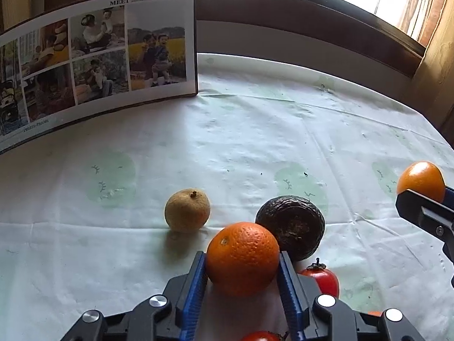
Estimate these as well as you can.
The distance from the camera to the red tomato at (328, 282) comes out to 4.3 inches.
